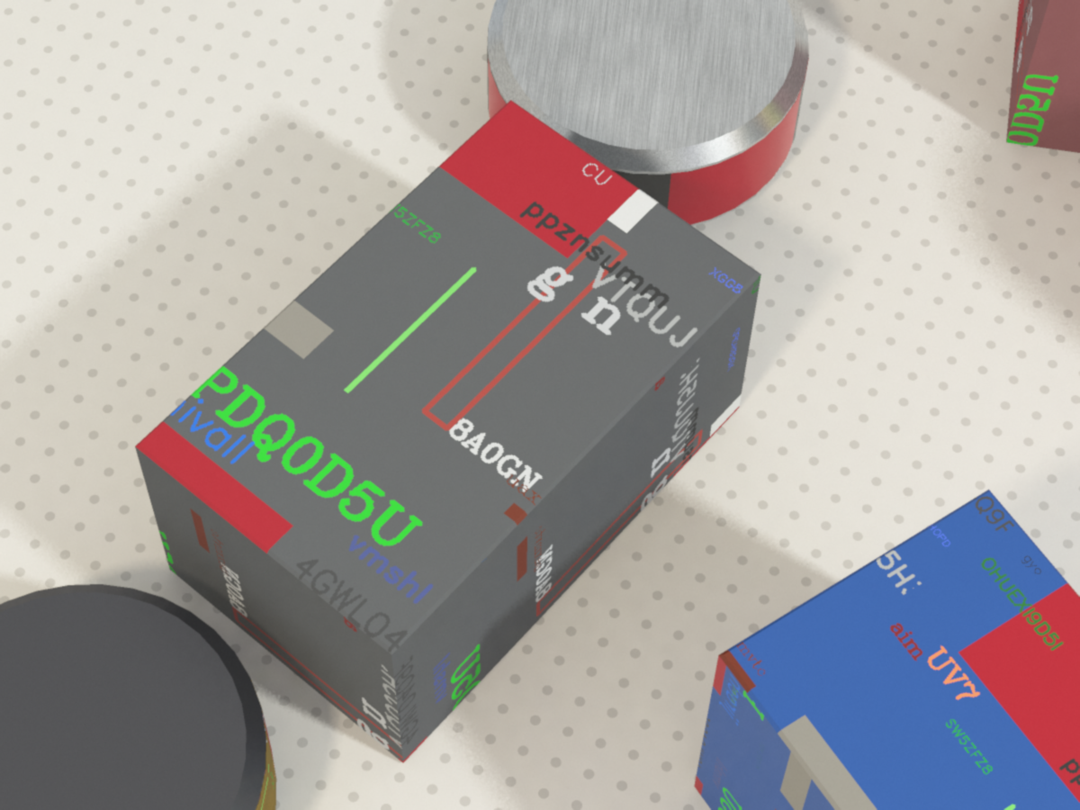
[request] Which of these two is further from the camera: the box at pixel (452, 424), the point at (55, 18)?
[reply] the point at (55, 18)
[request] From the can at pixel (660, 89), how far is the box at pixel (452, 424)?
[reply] around 13.0 centimetres
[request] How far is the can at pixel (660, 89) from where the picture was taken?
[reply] around 61.1 centimetres
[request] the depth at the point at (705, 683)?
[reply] around 56.6 centimetres
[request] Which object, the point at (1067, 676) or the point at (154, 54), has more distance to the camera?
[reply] the point at (154, 54)
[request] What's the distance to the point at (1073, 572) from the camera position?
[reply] around 58.1 centimetres
